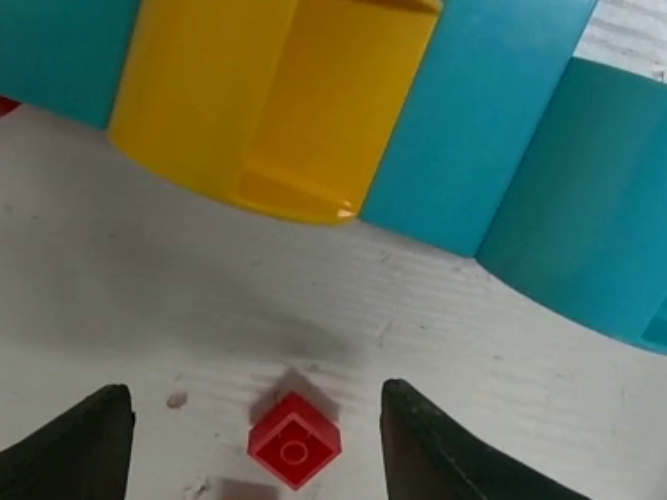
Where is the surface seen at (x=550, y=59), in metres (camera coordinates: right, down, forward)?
(0.029, -0.026, 0.099)

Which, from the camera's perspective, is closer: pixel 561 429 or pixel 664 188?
pixel 664 188

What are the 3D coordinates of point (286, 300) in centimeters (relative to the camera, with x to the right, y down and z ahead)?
(-1.1, 1.2, 15.9)

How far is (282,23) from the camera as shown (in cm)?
8.2

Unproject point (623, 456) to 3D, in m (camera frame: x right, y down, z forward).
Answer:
(0.073, 0.052, 0.177)

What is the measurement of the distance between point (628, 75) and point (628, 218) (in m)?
0.018

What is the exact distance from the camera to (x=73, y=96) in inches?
3.83

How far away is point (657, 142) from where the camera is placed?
0.304 ft

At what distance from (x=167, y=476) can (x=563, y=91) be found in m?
0.130

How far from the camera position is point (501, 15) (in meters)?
0.097

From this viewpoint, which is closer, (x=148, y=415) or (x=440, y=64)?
(x=440, y=64)

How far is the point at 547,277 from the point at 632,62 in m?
0.069

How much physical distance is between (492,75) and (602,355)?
94 millimetres

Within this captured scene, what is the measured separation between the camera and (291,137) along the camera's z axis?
0.312 feet

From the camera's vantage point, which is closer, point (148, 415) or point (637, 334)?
point (637, 334)

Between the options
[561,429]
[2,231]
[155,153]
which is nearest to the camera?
[155,153]

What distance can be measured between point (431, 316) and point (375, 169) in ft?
0.224

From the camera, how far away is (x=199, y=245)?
0.154 meters

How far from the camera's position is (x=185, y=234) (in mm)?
153

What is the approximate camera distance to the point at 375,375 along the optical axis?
0.166 meters

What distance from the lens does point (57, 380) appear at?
0.162m

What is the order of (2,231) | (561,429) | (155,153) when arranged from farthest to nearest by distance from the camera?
(561,429), (2,231), (155,153)

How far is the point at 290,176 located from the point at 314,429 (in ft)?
0.262
